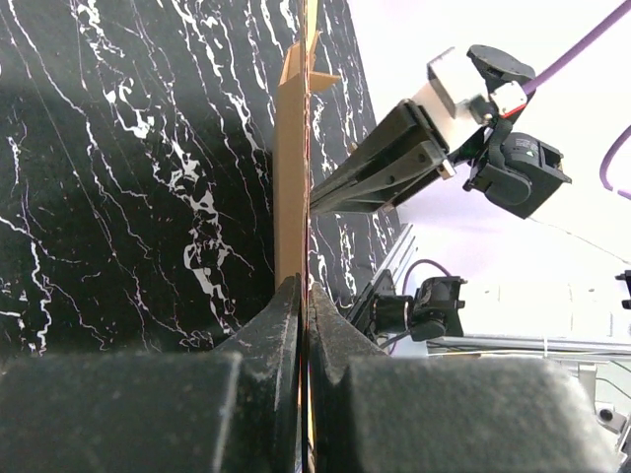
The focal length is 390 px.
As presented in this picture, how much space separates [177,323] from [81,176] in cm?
13.1

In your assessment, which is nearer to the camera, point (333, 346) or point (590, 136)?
point (333, 346)

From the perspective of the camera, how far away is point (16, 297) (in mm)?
218

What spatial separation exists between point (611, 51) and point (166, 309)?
73.1 cm

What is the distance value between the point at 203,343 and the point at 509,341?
0.756 meters

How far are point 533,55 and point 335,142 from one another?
0.373 meters

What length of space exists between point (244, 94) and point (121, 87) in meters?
0.147

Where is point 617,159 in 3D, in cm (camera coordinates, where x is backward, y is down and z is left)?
(-63.2, -13.3, -51.2)

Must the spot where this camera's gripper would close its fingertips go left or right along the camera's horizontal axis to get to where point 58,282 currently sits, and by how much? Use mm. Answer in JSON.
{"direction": "left", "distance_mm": 153}

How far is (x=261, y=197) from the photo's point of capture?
42.0cm

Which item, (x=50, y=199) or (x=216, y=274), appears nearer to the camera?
(x=50, y=199)

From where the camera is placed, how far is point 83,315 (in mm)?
248

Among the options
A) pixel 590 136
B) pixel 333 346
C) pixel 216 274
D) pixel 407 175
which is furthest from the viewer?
pixel 590 136

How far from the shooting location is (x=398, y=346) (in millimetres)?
736

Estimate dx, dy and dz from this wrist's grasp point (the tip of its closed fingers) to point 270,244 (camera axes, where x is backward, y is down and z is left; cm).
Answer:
(-27.5, -1.3, 4.0)

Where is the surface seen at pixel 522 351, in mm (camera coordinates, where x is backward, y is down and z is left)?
(-836, 245, -466)

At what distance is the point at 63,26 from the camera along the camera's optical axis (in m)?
0.253

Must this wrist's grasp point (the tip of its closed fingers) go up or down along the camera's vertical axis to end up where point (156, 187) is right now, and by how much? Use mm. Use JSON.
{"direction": "up", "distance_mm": 60}

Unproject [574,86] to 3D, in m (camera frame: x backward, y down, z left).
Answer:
(-0.626, -0.251, -0.436)

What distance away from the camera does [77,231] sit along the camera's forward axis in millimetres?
250

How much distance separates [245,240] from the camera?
0.389m

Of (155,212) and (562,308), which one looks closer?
(155,212)

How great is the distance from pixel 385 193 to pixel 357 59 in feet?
1.416

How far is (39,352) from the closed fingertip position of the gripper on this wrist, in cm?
18.0

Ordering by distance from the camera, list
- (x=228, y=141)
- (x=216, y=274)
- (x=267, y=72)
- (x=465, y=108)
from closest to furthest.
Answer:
(x=465, y=108)
(x=216, y=274)
(x=228, y=141)
(x=267, y=72)

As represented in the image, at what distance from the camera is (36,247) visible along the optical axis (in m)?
0.229

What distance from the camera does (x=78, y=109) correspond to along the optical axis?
0.257 m
